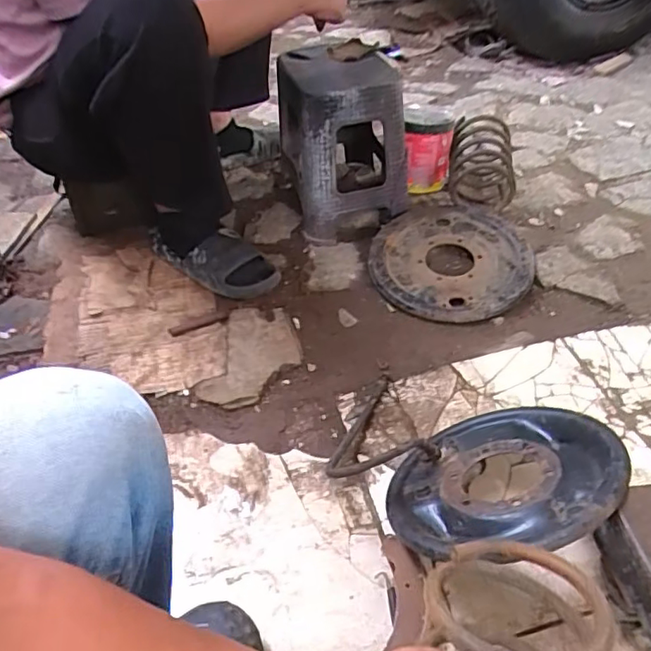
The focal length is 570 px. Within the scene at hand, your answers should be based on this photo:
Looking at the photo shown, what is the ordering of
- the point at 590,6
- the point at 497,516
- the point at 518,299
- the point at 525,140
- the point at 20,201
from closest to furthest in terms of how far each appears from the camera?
1. the point at 497,516
2. the point at 518,299
3. the point at 20,201
4. the point at 525,140
5. the point at 590,6

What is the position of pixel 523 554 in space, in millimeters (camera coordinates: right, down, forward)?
(149, 173, 428)

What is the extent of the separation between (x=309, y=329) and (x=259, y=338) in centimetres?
9.3

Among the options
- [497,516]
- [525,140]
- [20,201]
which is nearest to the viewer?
[497,516]

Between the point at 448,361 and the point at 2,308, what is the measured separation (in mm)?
797

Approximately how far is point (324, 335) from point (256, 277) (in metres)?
0.178

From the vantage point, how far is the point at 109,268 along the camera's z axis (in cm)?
112.3

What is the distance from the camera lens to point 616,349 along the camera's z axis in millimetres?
933

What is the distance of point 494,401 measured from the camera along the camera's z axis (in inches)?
34.47

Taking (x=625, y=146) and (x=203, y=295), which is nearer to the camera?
(x=203, y=295)

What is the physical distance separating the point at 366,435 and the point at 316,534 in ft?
0.546

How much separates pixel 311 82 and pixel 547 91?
0.890 m

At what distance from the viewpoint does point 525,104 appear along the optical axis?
1613 mm

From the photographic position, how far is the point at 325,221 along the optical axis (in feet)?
3.756

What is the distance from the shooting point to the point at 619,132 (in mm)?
1452

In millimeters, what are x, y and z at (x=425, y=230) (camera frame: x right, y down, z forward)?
(205, -195, 1162)

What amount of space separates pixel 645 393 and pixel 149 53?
84.3 centimetres

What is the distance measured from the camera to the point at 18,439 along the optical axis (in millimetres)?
298

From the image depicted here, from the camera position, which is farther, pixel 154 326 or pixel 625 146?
pixel 625 146

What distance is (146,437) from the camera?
344mm

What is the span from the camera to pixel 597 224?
1.156 metres

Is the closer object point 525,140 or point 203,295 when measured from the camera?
point 203,295

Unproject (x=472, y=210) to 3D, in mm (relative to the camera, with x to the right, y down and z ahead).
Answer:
(295, -231, 1141)
